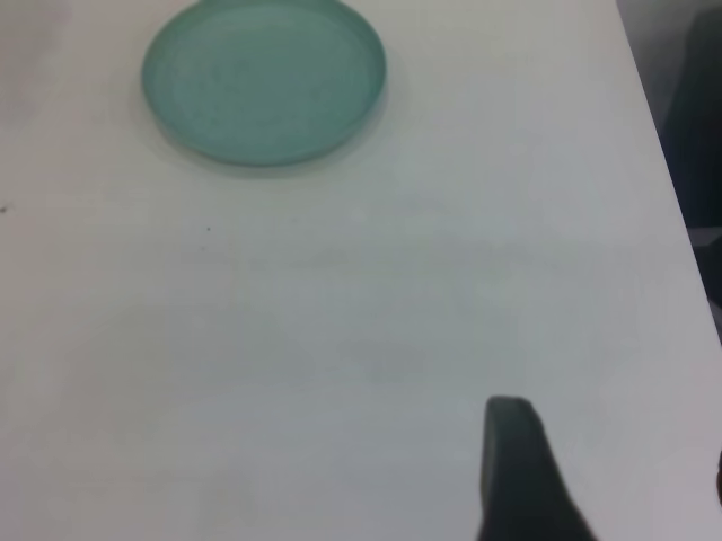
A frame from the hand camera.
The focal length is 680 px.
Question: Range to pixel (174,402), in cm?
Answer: 46.1

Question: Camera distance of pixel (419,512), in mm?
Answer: 425

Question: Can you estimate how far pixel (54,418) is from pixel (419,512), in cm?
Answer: 24.4

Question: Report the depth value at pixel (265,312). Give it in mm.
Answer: 495

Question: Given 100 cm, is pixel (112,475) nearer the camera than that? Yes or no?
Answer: yes

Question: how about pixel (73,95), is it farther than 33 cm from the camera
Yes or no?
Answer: yes

